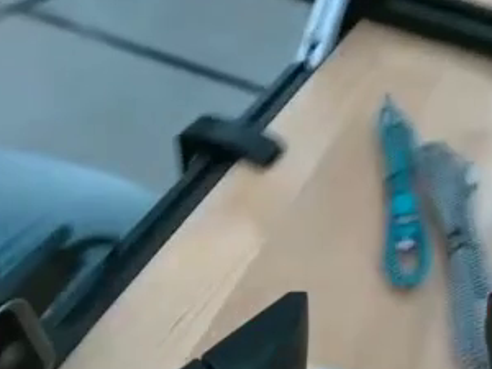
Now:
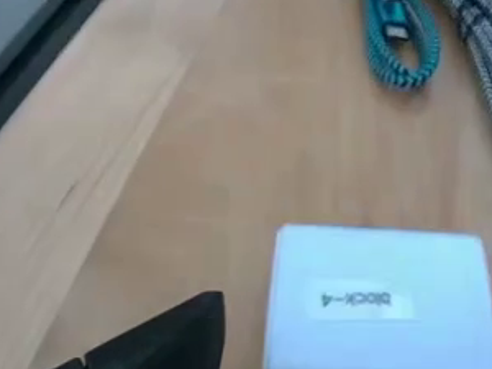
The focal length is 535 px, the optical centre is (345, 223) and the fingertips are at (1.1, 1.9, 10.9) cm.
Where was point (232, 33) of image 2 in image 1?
[296, 224]
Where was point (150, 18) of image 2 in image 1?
[245, 203]
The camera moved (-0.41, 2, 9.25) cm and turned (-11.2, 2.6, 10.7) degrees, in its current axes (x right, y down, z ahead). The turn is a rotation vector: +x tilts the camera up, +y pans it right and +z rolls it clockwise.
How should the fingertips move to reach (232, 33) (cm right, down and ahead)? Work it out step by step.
Match in image 1: (296, 224)
Lens distortion: small
With the camera's turn undone = (296, 224) rotated by (11.2, -2.6, -10.7) degrees = (262, 130)
Parallax in y = 130 - 33 = 97 px
Pixels from centre = 130 - 223 = -93 px
Depth = (focal length · move down - pixels from centre · move ahead) / parallax = (535 · 2 - (-93) · 9.25) / 97 = (1070 - (-860.25)) / 97 = 1930.25 / 97 = 19.9 cm
Right of the camera = (x - centre x) · depth / focal length = (232 - 345) · 19.9 / 535 = -4.2 cm
Down from the camera = (y - centre y) · depth / focal length = (33 - 223) · 19.9 / 535 = -7.1 cm
Offset = (right, down, depth) - fingertips = (-4.2, -7.1, 19.9) - (1.1, 1.9, 10.9) = (-5.3, -9.0, 9.0) cm
Between the fingers? no
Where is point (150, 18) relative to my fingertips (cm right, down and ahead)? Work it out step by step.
Match in image 1: (245, 203)
Lens distortion: small
With the camera's turn undone = (245, 203) rotated by (11.2, -2.6, -10.7) degrees = (205, 118)
Parallax in y = 118 - 18 = 100 px
Pixels from centre = 118 - 223 = -105 px
Depth = (focal length · move down - pixels from centre · move ahead) / parallax = (535 · 2 - (-105) · 9.25) / 100 = (1070 - (-971.25)) / 100 = 2041.25 / 100 = 20.4 cm
Right of the camera = (x - centre x) · depth / focal length = (150 - 345) · 20.4 / 535 = -7.4 cm
Down from the camera = (y - centre y) · depth / focal length = (18 - 223) · 20.4 / 535 = -7.8 cm
Offset = (right, down, depth) - fingertips = (-7.4, -7.8, 20.4) - (1.1, 1.9, 10.9) = (-8.5, -9.7, 9.5) cm
Between the fingers? no
